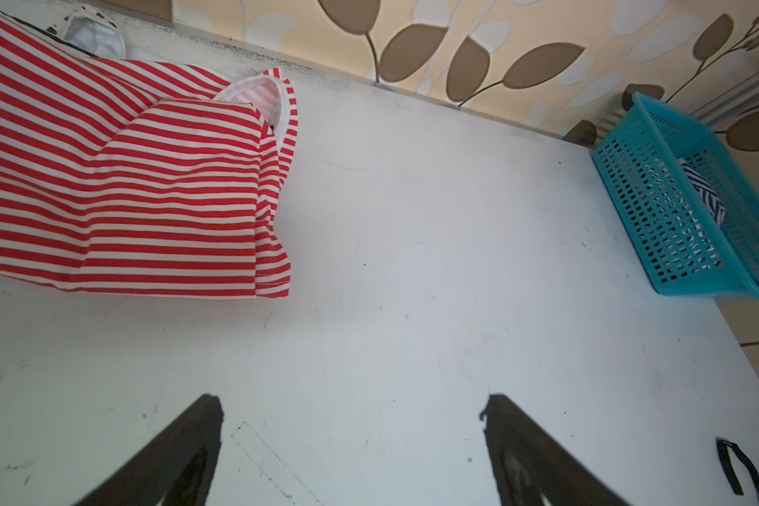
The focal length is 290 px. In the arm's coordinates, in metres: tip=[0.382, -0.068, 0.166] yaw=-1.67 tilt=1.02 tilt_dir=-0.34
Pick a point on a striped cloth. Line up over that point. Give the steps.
Striped cloth: at (115, 168)
Going straight down, the gripper lands at: (279, 418)
Gap right in the picture ≈ -0.143 m
Gap up in the picture ≈ 0.152 m
Picture right, in the arm's axes = (cos(yaw), sin(yaw)) = (cos(-1.67), sin(-1.67)) = (-0.099, -0.995)
Picture up, in the arm's axes = (-sin(yaw), cos(yaw)) = (0.995, -0.099)
Move = gap right · picture right + gap up · picture up = -0.143 · (-0.099, -0.995) + 0.152 · (0.995, -0.099) = (0.165, 0.127) m
Target = tip + move = (0.382, -0.068) + (0.165, 0.127) = (0.547, 0.059) m
Distance to move = √(0.165² + 0.127²) = 0.208 m
Lined up before moving (within 0.02 m)? 0.208 ≥ 0.02, so no
